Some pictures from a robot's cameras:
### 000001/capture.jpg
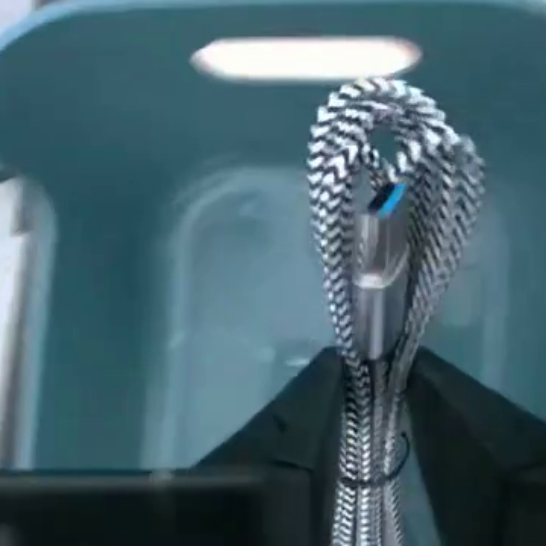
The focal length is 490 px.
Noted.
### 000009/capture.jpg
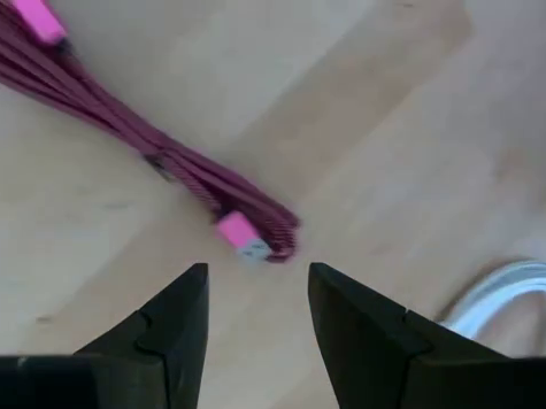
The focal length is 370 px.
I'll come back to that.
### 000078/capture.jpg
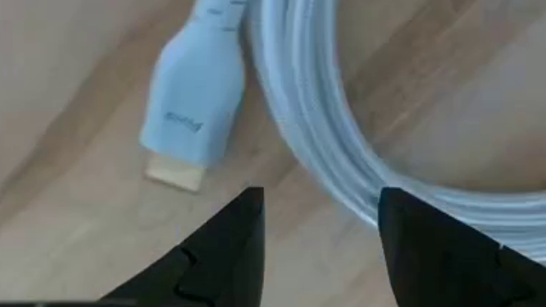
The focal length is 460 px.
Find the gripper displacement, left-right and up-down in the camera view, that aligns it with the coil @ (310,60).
0.00 meters to the left / 0.03 meters up.
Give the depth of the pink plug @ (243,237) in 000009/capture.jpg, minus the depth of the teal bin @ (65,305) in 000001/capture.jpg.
0.04 meters.
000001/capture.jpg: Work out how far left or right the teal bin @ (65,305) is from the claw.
0.08 meters to the left.
